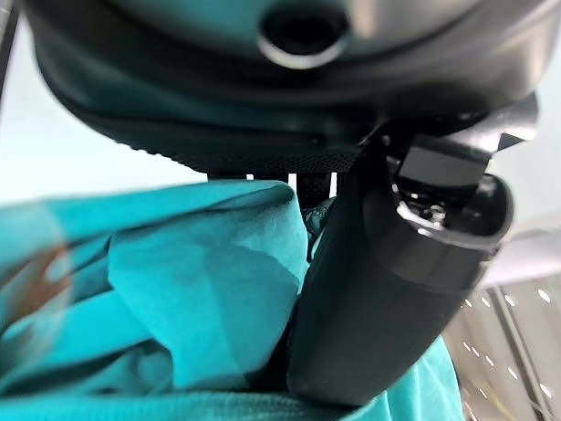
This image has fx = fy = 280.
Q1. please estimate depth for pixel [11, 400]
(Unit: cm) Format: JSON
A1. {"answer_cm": 8.3}

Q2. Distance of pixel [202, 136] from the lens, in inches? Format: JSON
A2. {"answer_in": 2.7}

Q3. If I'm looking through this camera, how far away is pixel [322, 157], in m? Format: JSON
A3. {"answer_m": 0.080}

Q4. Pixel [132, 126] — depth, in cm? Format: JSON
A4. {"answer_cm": 6.4}

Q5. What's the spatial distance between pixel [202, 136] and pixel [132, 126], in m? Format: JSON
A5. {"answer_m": 0.015}

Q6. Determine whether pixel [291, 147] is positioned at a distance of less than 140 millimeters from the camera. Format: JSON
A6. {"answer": true}

